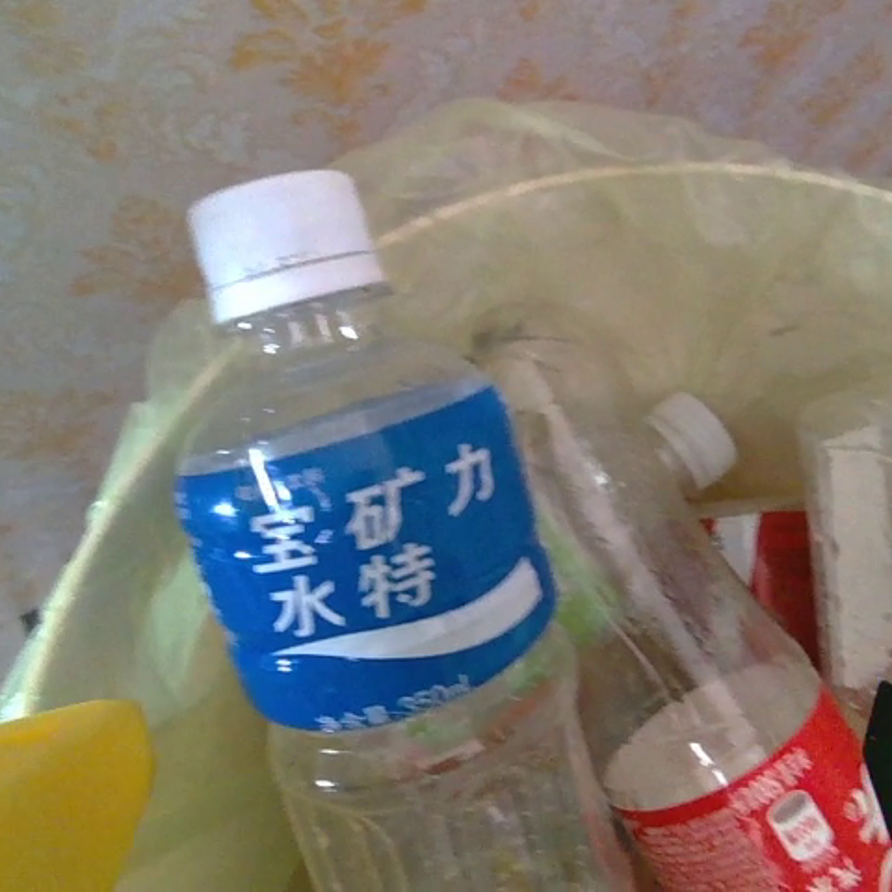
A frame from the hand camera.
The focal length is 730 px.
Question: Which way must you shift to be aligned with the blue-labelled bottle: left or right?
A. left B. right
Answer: A. left

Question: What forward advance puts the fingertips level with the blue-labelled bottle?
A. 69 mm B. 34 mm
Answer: B. 34 mm

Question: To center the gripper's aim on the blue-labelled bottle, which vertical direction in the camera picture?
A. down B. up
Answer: B. up

